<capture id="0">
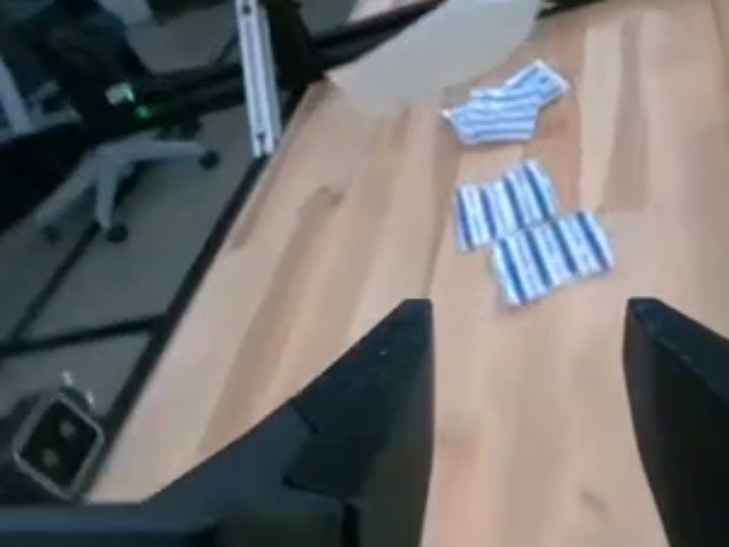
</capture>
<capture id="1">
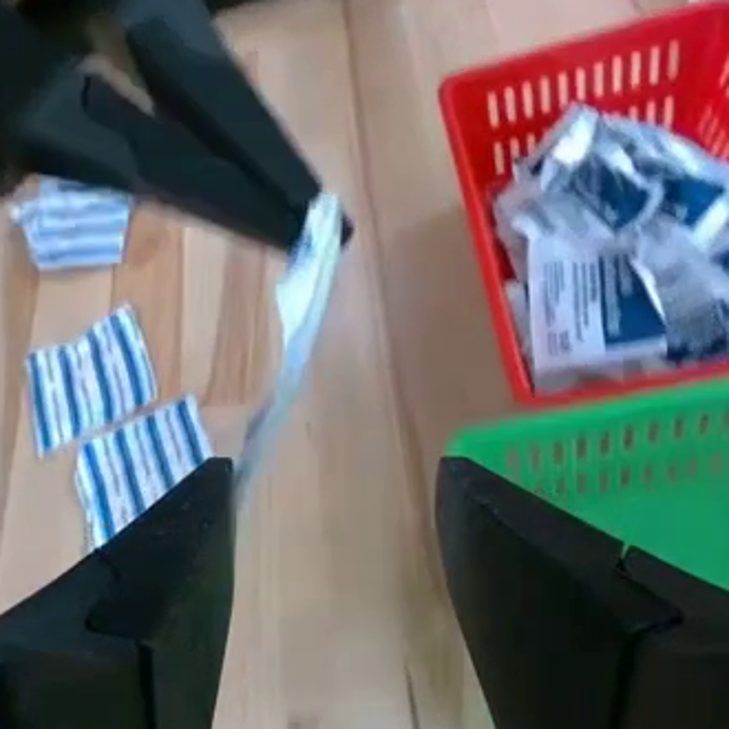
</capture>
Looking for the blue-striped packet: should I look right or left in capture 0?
right
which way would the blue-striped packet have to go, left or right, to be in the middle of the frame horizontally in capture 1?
right
